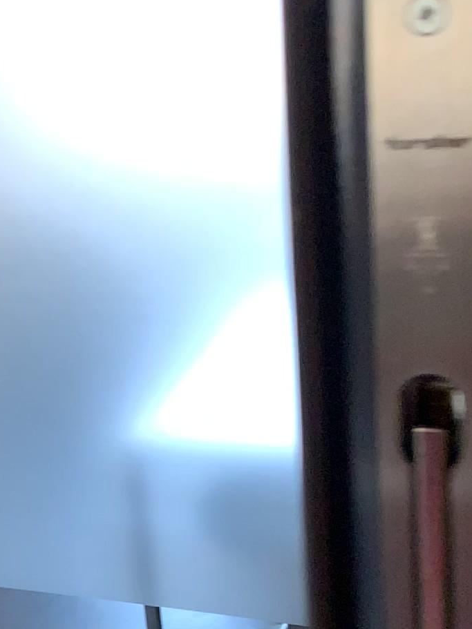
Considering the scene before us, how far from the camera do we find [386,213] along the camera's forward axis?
0.29m

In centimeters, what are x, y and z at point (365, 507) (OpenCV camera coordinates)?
(4, 5, 31)

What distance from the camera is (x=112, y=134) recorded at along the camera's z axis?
181cm

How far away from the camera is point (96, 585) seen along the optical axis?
205 centimetres

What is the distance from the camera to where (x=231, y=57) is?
67.2 inches

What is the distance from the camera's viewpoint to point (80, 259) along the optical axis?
189cm

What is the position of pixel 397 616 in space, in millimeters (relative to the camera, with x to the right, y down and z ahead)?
(45, 86, 316)

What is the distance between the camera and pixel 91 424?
77.9 inches

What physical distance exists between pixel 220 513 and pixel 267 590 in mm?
162

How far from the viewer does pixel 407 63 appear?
10.8 inches

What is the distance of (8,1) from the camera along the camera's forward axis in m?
1.79

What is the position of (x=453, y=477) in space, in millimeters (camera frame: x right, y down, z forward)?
(59, 45, 307)

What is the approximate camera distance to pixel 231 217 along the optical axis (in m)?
1.78
